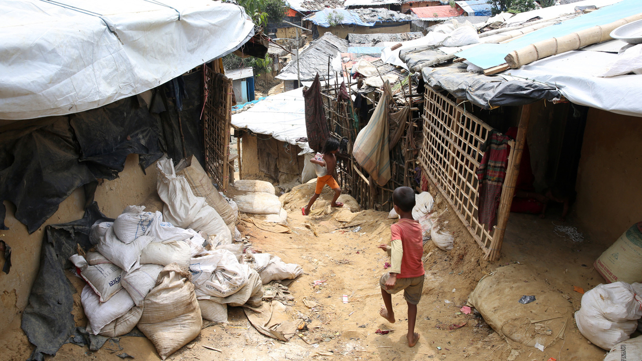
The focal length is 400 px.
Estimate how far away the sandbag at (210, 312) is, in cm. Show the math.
Opposite edges: (199, 306), (227, 313)
True size ≈ 24.7 cm
Size in pixels = √((227 - 199)² + (313 - 306)²) = 29 px
Depth = focal length · true size / size in pixels = 400 · 24.7 / 29 = 340.7 cm
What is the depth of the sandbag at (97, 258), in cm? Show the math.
Opposite edges: (88, 263), (110, 261)
True size ≈ 18.6 cm
Size in pixels = √((110 - 88)² + (263 - 261)²) = 22 px
Depth = focal length · true size / size in pixels = 400 · 18.6 / 22 = 338.2 cm
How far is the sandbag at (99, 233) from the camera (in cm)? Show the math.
Opposite edges: (111, 221), (93, 244)
True size ≈ 26.4 cm
Size in pixels = √((111 - 93)² + (244 - 221)²) = 29 px
Depth = focal length · true size / size in pixels = 400 · 26.4 / 29 = 364.1 cm
